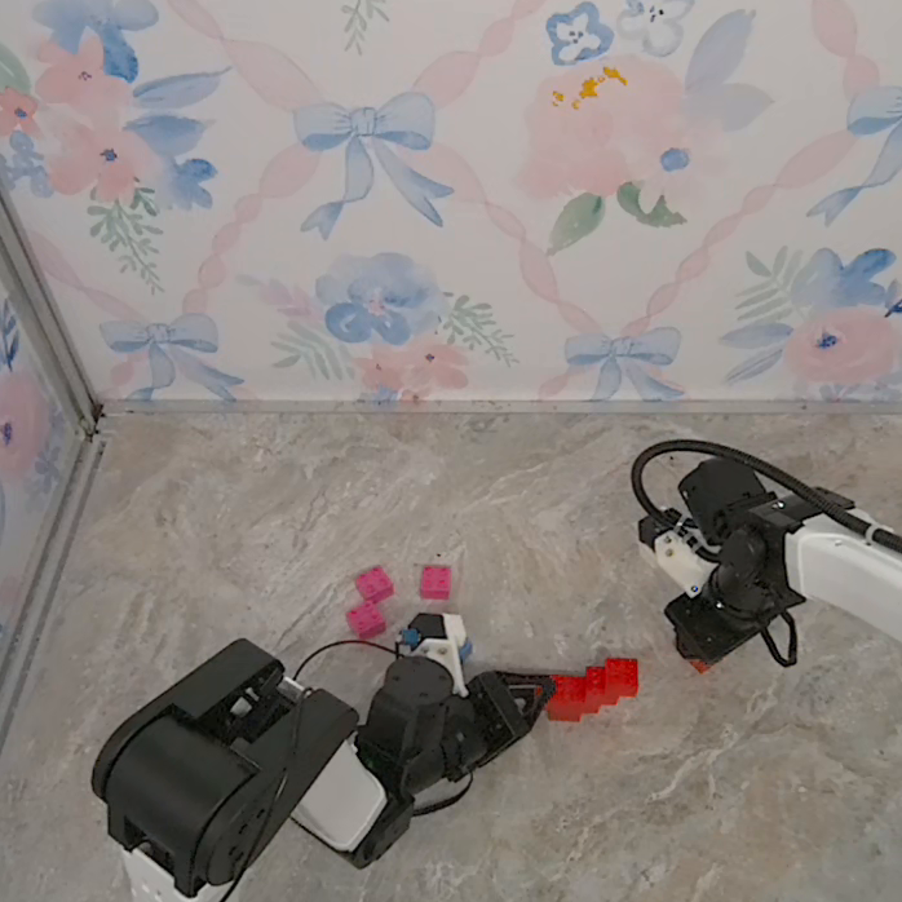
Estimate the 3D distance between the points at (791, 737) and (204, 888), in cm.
61.9
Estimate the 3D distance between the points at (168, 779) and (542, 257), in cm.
75.8
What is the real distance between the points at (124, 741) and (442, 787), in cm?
37.7
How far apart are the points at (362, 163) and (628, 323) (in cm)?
37.2
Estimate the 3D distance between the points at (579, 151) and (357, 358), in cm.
37.8
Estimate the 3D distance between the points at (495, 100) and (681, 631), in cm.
54.7
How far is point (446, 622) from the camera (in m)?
0.92
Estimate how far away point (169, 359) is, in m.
1.21
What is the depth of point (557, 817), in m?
0.90
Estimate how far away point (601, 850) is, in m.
0.88
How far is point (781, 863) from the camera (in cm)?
87.6
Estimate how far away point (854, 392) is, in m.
1.26
